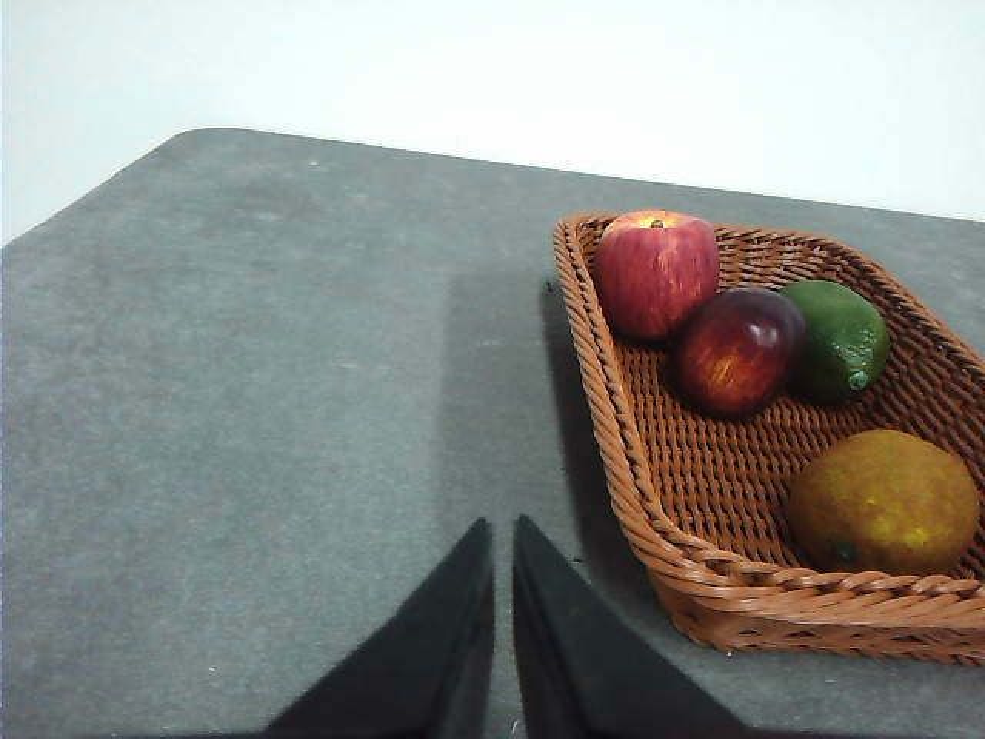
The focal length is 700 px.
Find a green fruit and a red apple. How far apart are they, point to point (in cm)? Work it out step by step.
Green fruit: pixel (839, 341), depth ≈ 34.9 cm
Red apple: pixel (657, 273), depth ≈ 37.0 cm
Offset in the image plane ≈ 9.3 cm
Depth offset = 37.0 − 34.9 = 2.1 cm
Total distance = √(offset in the image plane² + depth offset²) = √(9.3² + 2.1²) = 9.5 cm
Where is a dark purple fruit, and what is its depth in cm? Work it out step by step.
Position in the image: (737, 348)
Opposite edges: (688, 401), (788, 300)
Span in the image = √((788 − 688)² + (401 − 300)²) = 142 px
Actual span ≈ 6.8 cm
Distance = focal length × actual span / span in the image = 700 × 6.8 / 142 = 33.5 cm
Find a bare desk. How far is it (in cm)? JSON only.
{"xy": [248, 447], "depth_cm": 31.2}
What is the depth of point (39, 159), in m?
0.69
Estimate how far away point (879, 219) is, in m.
0.71
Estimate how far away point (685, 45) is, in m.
0.67
